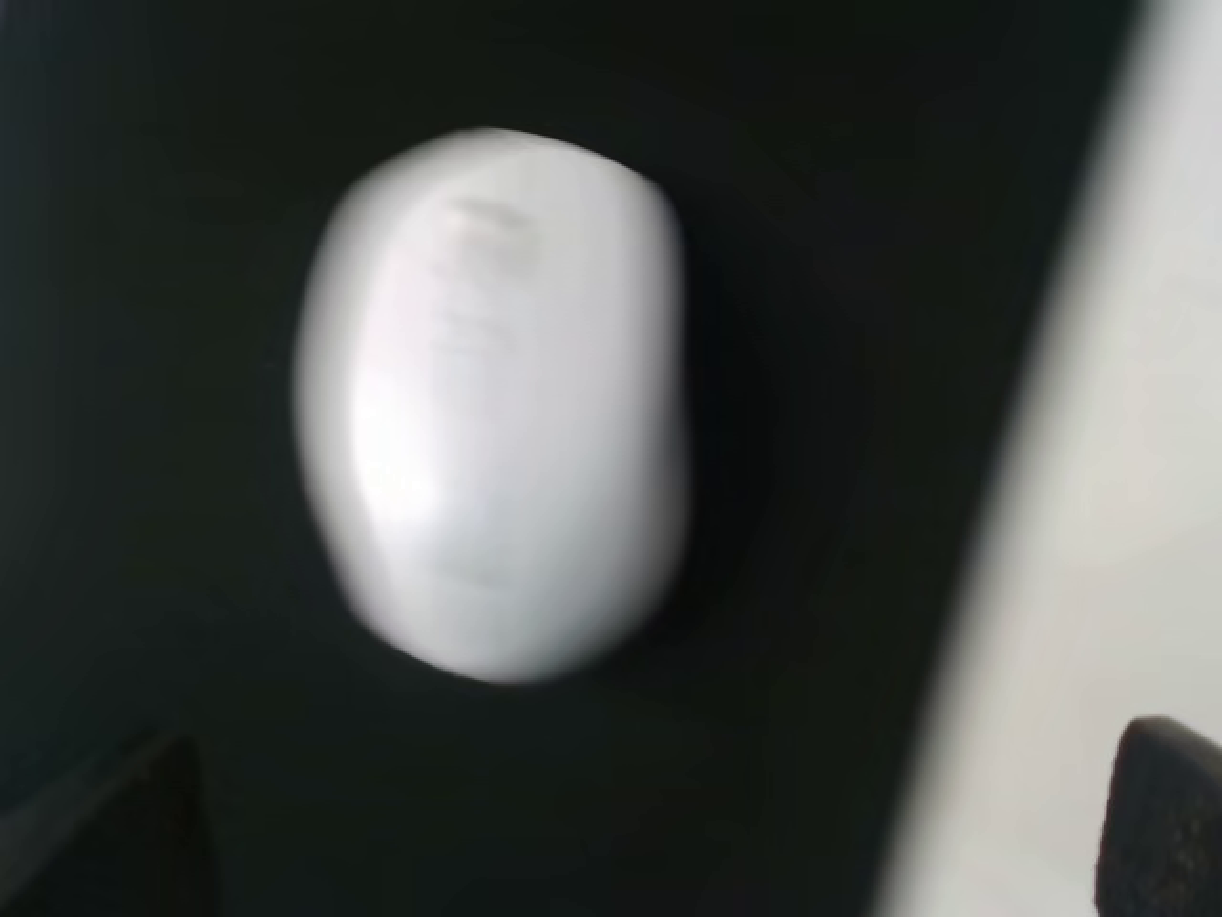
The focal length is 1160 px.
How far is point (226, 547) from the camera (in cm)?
26.4
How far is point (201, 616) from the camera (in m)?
0.266
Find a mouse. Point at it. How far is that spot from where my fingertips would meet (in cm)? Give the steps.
Where the fingertips would meet: at (639, 749), depth ≈ 12.0 cm
Mouse: at (493, 402), depth ≈ 21.8 cm
Ahead = object depth - fingertip depth = 21.8 - 12.0 = 9.8 cm
Right of the fingertips ≈ -2.5 cm
Down from the fingertips ≈ -4.1 cm
Distance = sqrt(ahead^2 + right^2 + down^2) = sqrt(9.8^2 + (-2.5)^2 + (-4.1)^2) = 10.9 cm
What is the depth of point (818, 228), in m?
0.237
